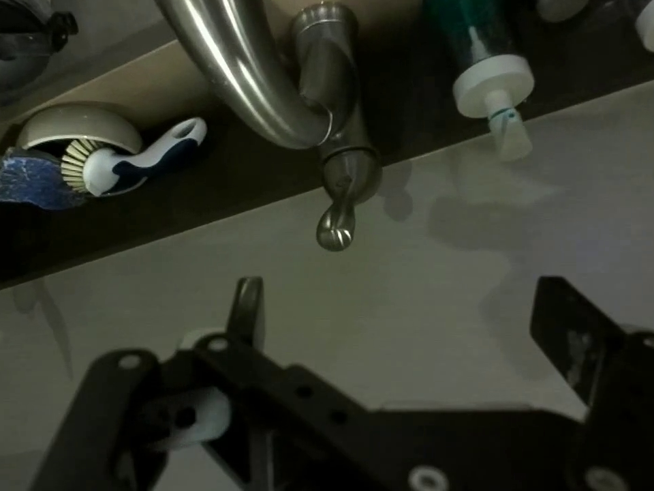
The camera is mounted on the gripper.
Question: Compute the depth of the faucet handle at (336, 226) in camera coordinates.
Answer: 0.329 m

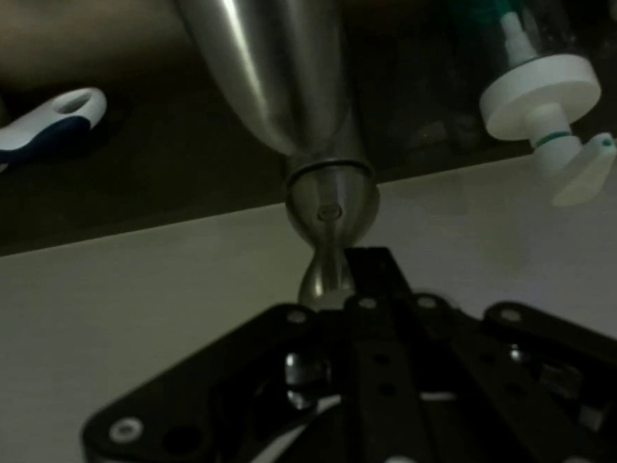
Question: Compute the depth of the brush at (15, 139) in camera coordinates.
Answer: 0.339 m

